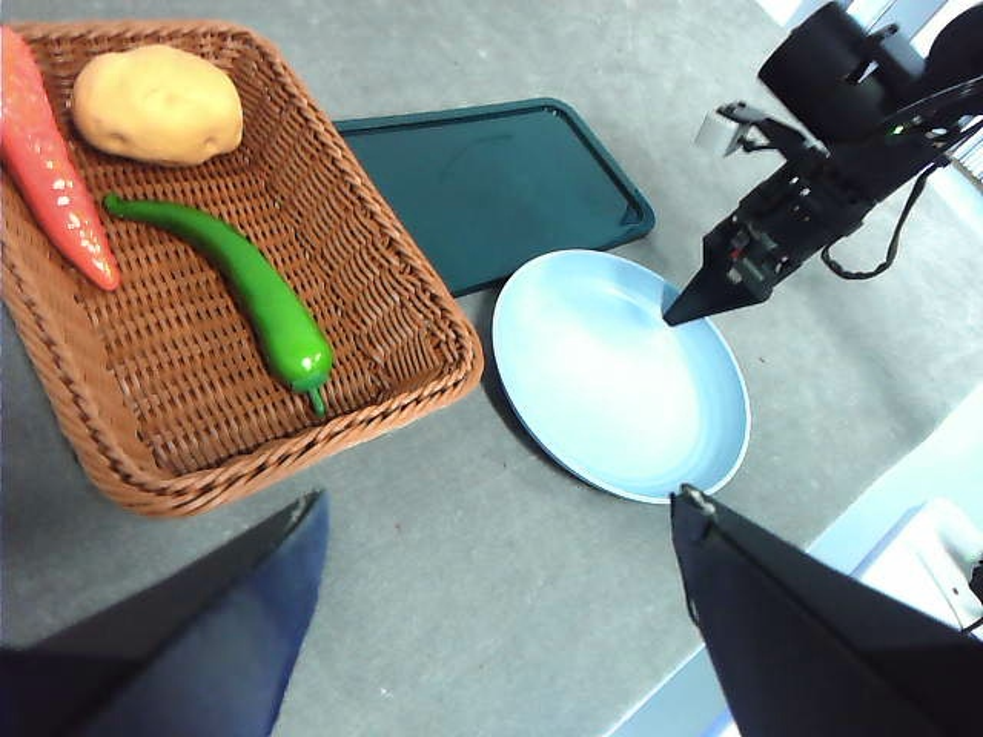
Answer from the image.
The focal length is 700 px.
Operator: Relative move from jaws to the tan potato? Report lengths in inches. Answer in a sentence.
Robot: Seen from the gripper's frame, the fingertips reach the tan potato by moving 7.6 inches left, 2.9 inches up and 11.9 inches forward.
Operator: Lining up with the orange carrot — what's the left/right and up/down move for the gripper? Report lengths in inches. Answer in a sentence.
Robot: To aim the arm at the orange carrot, jog it 9.0 inches left and 1.7 inches up.
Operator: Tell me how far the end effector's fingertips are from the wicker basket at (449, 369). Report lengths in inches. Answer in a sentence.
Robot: Measured from the fingertips, the wicker basket is 9.7 inches away.
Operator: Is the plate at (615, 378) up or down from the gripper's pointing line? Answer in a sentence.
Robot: For pointing at the plate at (615, 378), the required vertical shift in the tool frame is down.
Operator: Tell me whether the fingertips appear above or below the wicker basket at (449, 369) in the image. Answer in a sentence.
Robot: In the image, the fingertips are below the wicker basket at (449, 369).
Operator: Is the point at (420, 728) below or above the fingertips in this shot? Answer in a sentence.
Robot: The point at (420, 728) appears below the fingertips in the shot.
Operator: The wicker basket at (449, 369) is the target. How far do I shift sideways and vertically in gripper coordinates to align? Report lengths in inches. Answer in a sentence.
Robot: The sideways and vertical offset from the gripper's axis to the wicker basket at (449, 369) is 1.1 inches left and 2.3 inches down.
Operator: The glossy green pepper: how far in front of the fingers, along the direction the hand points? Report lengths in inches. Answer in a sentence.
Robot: The fingertips would come level with the glossy green pepper after a forward move of 9.8 inches.
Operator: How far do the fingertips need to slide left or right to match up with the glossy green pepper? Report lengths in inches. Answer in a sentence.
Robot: Lining my fingers up with the glossy green pepper takes a sideways move of 4.9 inches left.
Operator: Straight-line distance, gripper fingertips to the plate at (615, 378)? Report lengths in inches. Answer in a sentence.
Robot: Distance from the claw tips to the plate is estimated at 14.7 inches.
